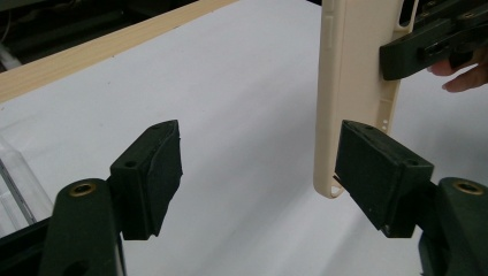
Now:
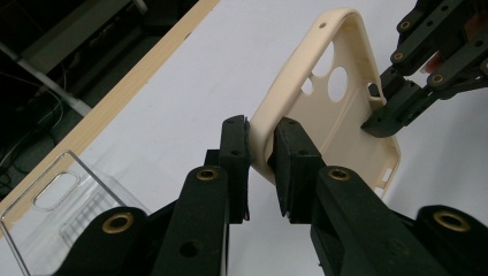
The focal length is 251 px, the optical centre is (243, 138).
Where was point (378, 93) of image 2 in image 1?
moved
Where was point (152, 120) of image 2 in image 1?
[104, 99]
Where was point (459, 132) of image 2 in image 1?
hidden
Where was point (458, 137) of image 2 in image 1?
hidden
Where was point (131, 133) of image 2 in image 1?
[70, 107]
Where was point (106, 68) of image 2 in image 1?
[65, 38]
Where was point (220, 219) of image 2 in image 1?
on the gripper
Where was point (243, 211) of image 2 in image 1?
on the gripper
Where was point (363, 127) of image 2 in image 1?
moved
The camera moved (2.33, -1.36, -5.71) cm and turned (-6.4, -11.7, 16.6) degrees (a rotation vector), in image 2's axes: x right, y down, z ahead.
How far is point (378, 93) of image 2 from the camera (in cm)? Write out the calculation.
Match in image 1: it moved, so can't triangulate
Estimated depth ≈ 15.7 cm
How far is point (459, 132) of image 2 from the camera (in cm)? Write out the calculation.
Match in image 1: hidden, so can't triangulate
Estimated depth ≈ 25.3 cm
